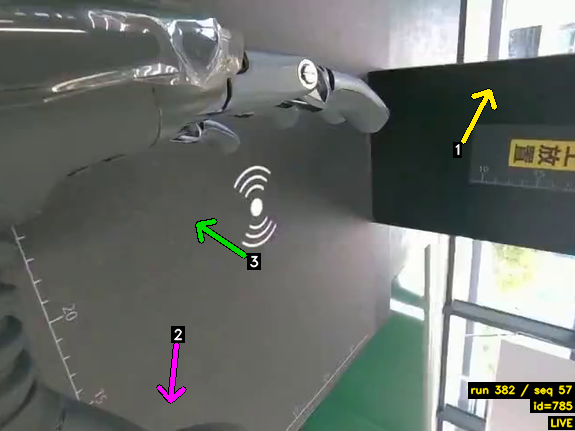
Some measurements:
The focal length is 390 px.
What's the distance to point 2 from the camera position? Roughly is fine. about 219 millimetres
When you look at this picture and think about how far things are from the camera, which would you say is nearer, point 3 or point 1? point 3
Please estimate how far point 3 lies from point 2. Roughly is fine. about 102 millimetres
